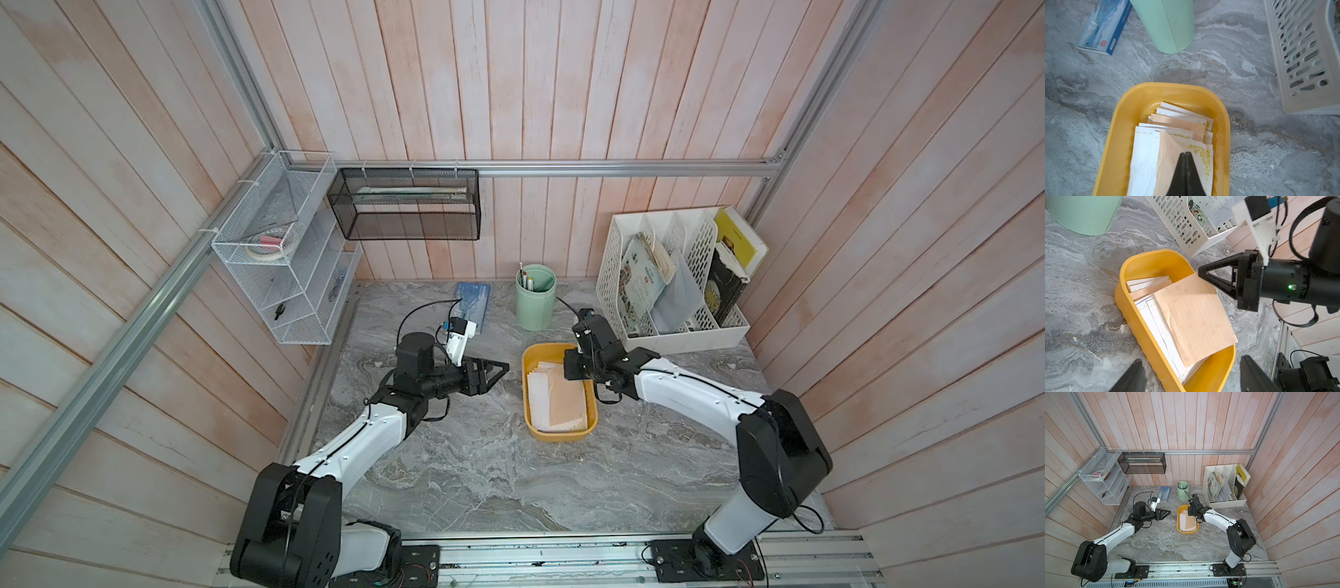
State the lateral offset of the thin rectangular stationery paper @ [1196, 316] with respect to the gripper tips.

Right 0.2 inches

Project the fingertip-to-yellow tub @ [1148, 259] vector onto the approach axis: how long is it?

7.7 inches

Am I to the right of the yellow tub @ [1148, 259], meaning I should slide left?

Yes

tcp to the thin rectangular stationery paper @ [1196, 316] along the approach axis, how far

5.9 inches

